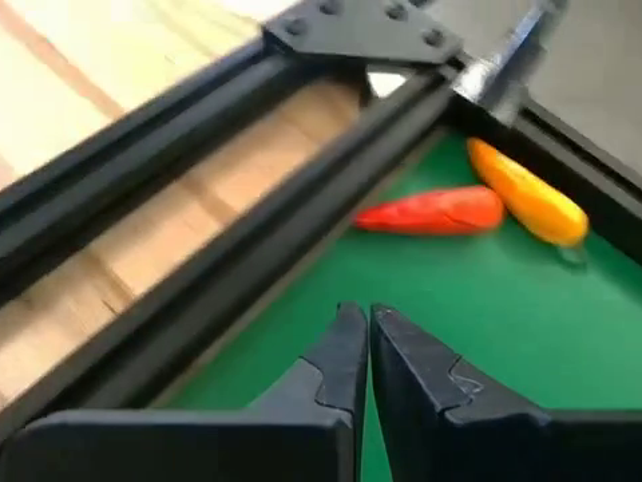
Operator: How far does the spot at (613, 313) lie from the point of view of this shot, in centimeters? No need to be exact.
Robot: 16 centimeters
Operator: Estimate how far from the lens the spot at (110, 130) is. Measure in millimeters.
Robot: 144 millimeters
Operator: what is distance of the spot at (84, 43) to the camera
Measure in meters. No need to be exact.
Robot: 0.18 meters
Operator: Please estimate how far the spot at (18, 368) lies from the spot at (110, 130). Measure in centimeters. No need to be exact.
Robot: 8 centimeters
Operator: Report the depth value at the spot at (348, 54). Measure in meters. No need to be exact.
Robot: 0.17 meters
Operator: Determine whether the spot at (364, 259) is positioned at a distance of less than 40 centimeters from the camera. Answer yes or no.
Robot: yes
